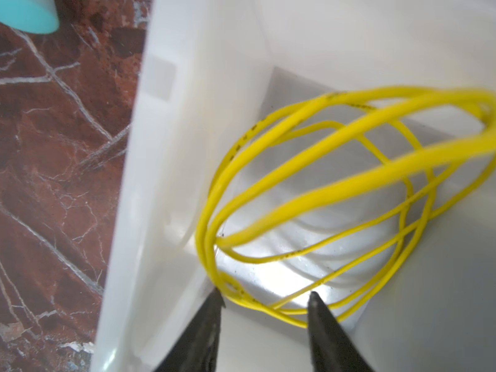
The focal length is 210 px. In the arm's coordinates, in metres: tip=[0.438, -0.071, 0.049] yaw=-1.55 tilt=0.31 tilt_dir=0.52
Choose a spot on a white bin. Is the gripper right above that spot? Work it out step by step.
White bin: at (468, 309)
Going straight down, the gripper lands at: (271, 259)
Error right in the picture ≈ 0.075 m
Error up in the picture ≈ 0.013 m (measured parallel to the ground, though from here the point appears below the landing spot)
Picture right, in the arm's axes = (cos(yaw), sin(yaw)) = (cos(-1.55), sin(-1.55)) = (0.021, -1.000)
Picture up, in the arm's axes = (-sin(yaw), cos(yaw)) = (1.000, 0.021)
Move = error right × picture right + error up × picture up = 0.075 × (0.021, -1.000) + 0.013 × (1.000, 0.021) = (0.015, -0.075) m
Target = tip + move = (0.438, -0.071) + (0.015, -0.075) = (0.453, -0.146) m
Distance to move = √(0.015² + (-0.075)²) = 0.076 m
Lined up (within 0.02 m)? 0.076 ≥ 0.02, so no
